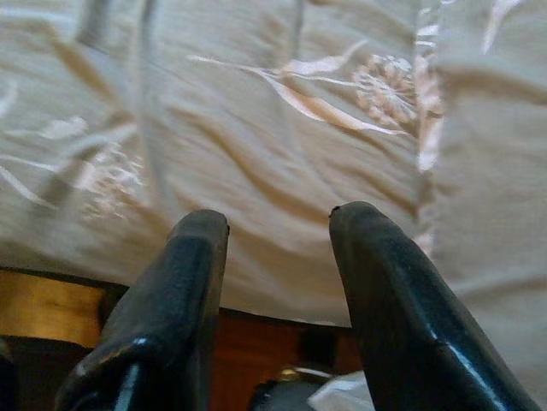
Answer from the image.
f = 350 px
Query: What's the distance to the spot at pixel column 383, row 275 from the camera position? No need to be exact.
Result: 7 cm.
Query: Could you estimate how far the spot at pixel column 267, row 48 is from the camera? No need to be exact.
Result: 27 cm.
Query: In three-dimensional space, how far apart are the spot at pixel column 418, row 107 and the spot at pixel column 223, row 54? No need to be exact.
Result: 16 cm.
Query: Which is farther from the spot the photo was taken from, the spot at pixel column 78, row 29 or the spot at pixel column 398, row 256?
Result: The spot at pixel column 78, row 29.
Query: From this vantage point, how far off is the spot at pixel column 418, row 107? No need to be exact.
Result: 25 cm.
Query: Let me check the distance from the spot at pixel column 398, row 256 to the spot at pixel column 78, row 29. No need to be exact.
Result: 31 cm.
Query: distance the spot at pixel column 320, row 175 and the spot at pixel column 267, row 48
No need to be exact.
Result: 11 cm.
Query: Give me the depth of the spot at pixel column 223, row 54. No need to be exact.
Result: 27 cm.
